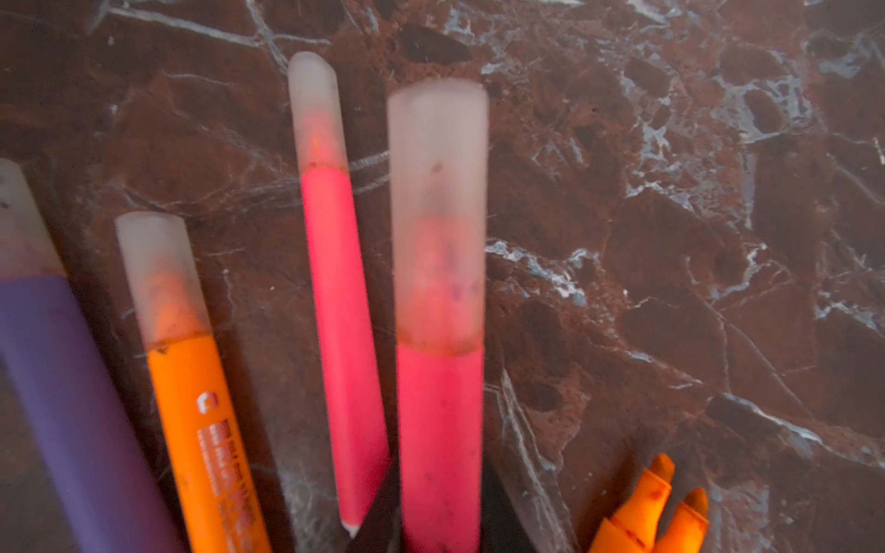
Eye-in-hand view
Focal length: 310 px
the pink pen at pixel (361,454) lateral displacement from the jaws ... left by 2 cm
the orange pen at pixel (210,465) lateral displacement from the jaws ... left by 6 cm
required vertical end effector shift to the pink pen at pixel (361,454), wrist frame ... up by 1 cm
